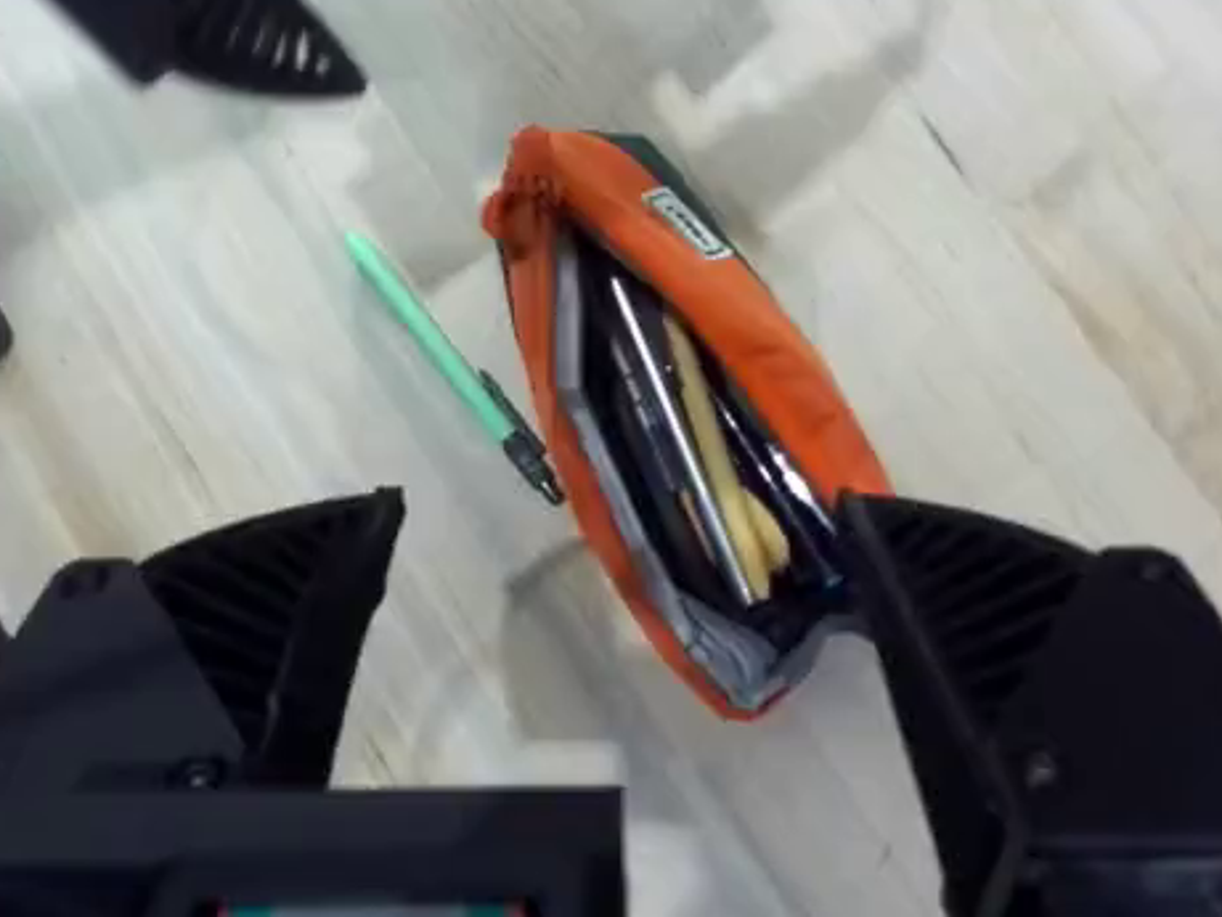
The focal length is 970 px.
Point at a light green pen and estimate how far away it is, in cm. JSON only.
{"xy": [483, 398], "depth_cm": 40.4}
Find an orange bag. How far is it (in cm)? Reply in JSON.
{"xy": [589, 186], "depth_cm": 34.6}
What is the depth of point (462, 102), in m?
0.42
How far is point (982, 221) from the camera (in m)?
0.40
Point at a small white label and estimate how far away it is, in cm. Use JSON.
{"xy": [671, 210], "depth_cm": 34.7}
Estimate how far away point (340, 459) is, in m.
0.41
